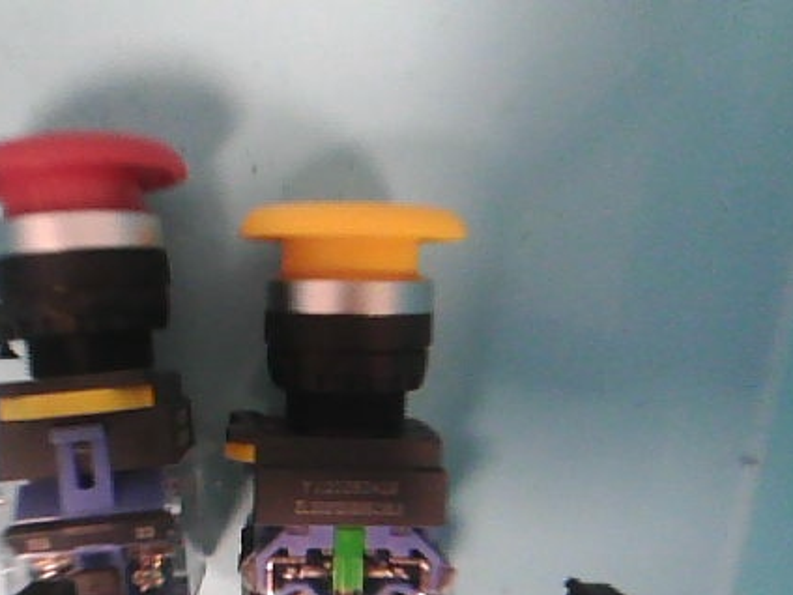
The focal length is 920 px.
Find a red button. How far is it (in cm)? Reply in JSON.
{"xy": [64, 169], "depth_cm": 14.6}
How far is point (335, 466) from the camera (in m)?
0.160
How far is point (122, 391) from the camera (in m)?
0.149
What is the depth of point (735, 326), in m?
0.197
